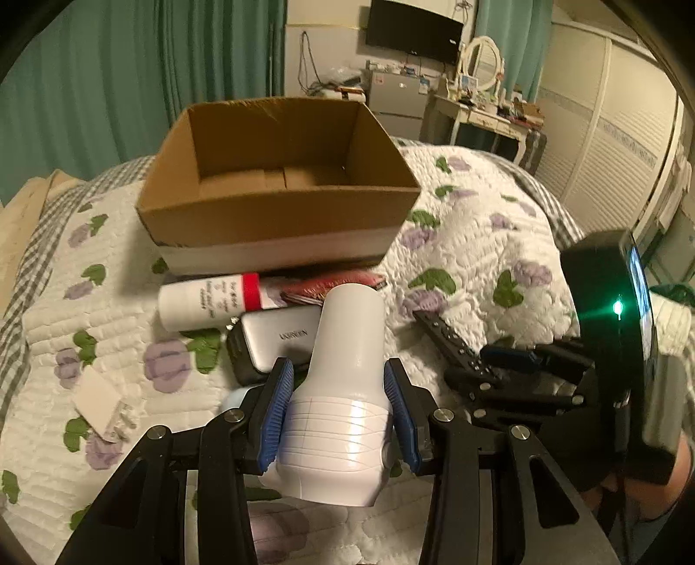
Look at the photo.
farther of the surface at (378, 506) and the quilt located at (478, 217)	quilt located at (478, 217)
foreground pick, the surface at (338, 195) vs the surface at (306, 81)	surface at (338, 195)
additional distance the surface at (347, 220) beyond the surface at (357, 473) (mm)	122
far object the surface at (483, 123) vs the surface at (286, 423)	surface at (483, 123)
